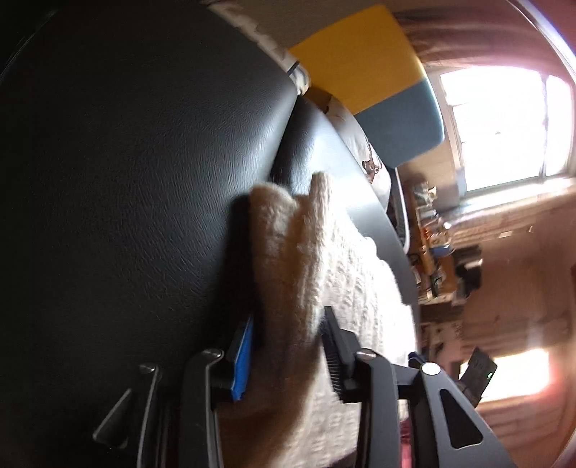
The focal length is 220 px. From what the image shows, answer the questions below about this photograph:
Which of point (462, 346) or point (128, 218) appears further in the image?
point (462, 346)

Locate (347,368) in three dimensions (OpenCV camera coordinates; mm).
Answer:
(23, 44, 74)

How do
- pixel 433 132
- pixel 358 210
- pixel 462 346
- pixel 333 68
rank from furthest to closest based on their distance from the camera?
1. pixel 462 346
2. pixel 433 132
3. pixel 333 68
4. pixel 358 210

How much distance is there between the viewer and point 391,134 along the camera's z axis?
781 millimetres

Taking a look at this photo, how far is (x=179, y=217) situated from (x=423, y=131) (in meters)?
1.051

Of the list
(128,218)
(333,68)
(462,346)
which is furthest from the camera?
(462,346)

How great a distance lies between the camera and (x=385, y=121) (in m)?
0.734

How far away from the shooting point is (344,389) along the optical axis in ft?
0.226

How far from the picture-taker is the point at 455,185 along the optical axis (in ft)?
3.979

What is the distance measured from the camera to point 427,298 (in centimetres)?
161.6

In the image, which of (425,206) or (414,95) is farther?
(425,206)

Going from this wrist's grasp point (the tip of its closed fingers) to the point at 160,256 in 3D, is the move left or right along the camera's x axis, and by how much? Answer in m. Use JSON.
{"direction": "left", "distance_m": 0.077}

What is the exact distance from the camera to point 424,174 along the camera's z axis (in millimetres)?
1189

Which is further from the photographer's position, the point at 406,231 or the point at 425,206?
the point at 425,206

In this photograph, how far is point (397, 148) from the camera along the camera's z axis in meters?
0.841

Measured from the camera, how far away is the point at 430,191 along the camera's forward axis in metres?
1.216

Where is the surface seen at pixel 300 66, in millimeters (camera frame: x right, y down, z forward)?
(42, -592, 523)

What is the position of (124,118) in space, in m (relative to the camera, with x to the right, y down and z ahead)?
(-0.112, -0.092, 0.101)

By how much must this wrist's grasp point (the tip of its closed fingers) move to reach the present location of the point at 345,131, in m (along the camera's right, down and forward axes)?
(0.193, -0.436, 0.513)

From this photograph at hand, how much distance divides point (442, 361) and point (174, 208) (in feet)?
9.361

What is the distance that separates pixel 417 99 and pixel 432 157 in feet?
1.918

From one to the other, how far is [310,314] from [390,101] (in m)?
0.911

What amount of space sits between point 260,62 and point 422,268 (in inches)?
61.73

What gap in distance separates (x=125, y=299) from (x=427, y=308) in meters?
2.833

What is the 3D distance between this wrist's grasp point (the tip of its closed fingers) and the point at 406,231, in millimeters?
841

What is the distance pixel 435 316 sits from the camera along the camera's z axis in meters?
2.127

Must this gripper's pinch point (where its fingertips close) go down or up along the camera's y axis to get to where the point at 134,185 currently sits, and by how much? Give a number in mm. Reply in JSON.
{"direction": "up", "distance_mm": 76}
